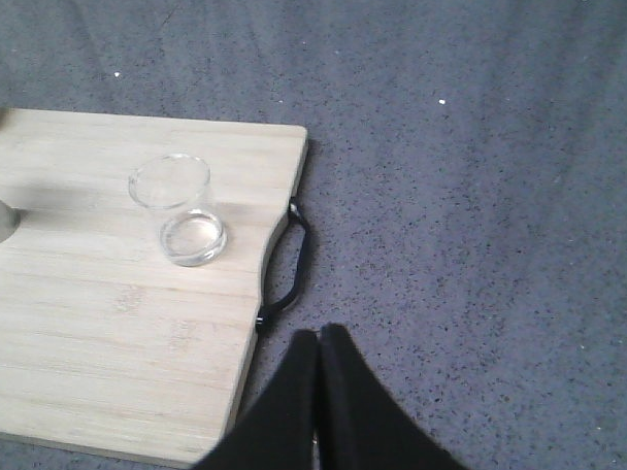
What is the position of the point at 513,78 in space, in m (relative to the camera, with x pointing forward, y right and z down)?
(0.487, 0.194, -0.152)

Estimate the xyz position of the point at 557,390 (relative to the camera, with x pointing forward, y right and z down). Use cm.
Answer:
(28.7, 13.8, 8.8)

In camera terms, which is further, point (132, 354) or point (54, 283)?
point (54, 283)

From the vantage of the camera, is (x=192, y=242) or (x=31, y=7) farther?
(x=31, y=7)

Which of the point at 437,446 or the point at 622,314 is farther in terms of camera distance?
the point at 622,314

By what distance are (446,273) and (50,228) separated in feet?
0.937

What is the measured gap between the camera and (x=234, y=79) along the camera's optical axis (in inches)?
20.33

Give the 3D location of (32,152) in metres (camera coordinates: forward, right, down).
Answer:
(0.432, -0.236, -0.070)

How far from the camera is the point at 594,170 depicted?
39.8cm

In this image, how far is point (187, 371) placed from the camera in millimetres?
292

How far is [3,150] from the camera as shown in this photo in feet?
1.422

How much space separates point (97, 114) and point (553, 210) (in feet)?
1.289

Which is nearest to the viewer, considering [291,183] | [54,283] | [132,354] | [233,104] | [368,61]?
[132,354]

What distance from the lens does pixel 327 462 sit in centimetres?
9.2

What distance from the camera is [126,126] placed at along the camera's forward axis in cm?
44.9

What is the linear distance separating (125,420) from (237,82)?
0.348m

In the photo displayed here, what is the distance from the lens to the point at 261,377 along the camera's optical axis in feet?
1.001

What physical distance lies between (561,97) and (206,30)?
1.271ft

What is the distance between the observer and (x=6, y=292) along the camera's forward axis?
0.339m

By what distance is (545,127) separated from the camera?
0.437 meters

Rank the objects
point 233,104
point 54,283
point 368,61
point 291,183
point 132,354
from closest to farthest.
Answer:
1. point 132,354
2. point 54,283
3. point 291,183
4. point 233,104
5. point 368,61

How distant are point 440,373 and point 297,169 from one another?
18.9cm

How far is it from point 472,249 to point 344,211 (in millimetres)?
98
